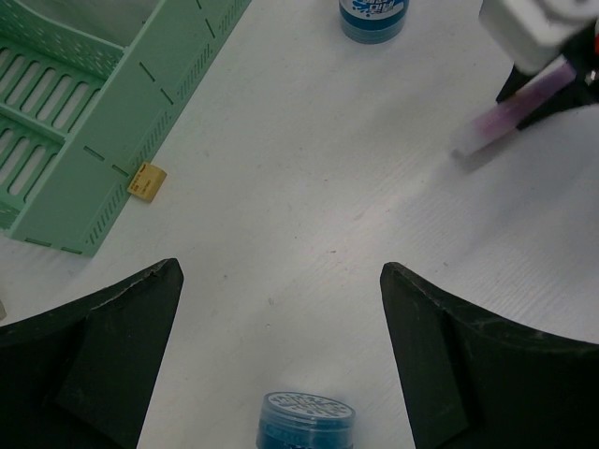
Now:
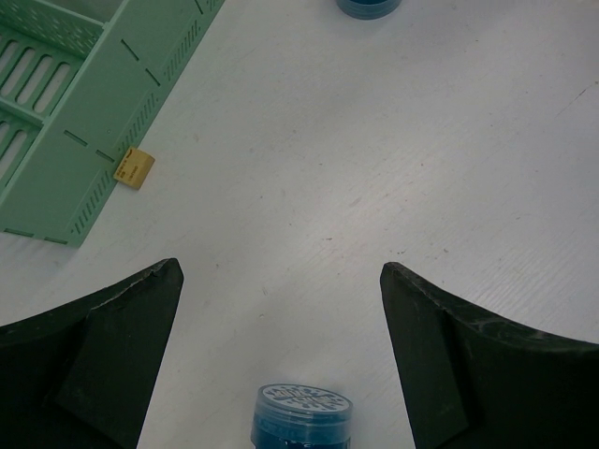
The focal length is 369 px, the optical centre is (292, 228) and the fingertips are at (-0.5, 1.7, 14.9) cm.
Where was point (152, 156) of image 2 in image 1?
[164, 171]
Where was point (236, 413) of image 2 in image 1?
[241, 421]
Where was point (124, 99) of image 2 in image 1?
[140, 117]
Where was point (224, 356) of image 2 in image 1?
[230, 365]
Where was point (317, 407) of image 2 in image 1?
[320, 413]
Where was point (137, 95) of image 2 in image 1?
[151, 114]
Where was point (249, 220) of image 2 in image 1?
[256, 233]
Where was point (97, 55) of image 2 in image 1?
[117, 77]
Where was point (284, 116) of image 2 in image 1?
[291, 134]
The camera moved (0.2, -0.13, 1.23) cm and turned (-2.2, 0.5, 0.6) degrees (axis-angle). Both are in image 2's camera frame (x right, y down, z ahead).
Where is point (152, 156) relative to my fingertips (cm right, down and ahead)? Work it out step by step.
Same point in image 1: (164, 171)
Lens distortion: small
With the camera's turn undone = (164, 171) rotated by (2.2, -0.5, -0.6) degrees = (159, 158)
Disparity in x = 159 - 152 = 7 px, too small to triangulate
Estimated depth ≈ 32.5 cm
Right of the camera ≈ -12.5 cm
Down from the camera ≈ -6.3 cm
Offset = (right, down, depth) - fingertips = (-12.5, -6.3, 32.5) - (-0.5, 1.7, 14.9) = (-12.0, -8.0, 17.6) cm
Is that point where the fingertips would close? no
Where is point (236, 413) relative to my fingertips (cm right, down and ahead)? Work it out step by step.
Same point in image 1: (241, 421)
Lens distortion: small
With the camera's turn undone = (241, 421) rotated by (2.2, -0.5, -0.6) degrees = (241, 404)
Disparity in y = 404 - 413 = -9 px, too small to triangulate
Estimated depth ≈ 27.8 cm
Right of the camera ≈ -4.3 cm
Down from the camera ≈ 14.2 cm
Offset = (right, down, depth) - fingertips = (-4.3, 14.2, 27.8) - (-0.5, 1.7, 14.9) = (-3.8, 12.5, 12.9) cm
Is that point where the fingertips would close? no
